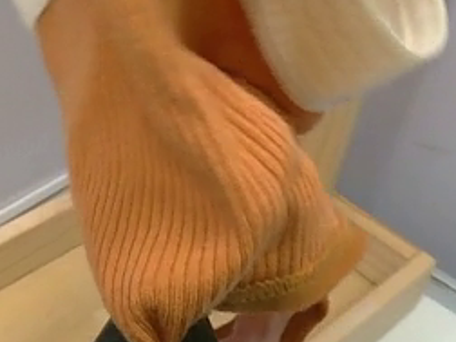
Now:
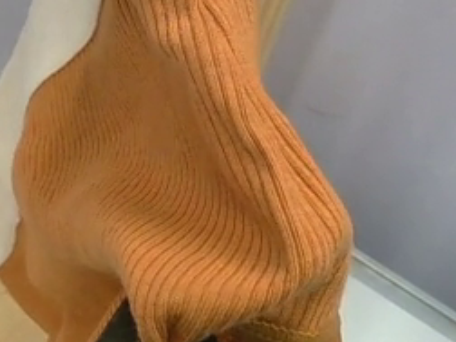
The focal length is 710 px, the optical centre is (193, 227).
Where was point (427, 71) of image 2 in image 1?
out of view
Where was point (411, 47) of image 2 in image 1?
out of view
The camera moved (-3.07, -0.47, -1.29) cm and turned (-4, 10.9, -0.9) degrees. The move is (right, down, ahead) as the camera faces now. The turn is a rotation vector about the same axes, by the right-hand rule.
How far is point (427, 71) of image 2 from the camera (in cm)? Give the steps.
Match in image 1: out of view, so can't triangulate
Estimated depth ~ 56.9 cm
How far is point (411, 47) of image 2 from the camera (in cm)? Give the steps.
Match in image 1: out of view, so can't triangulate
Estimated depth ~ 56.7 cm
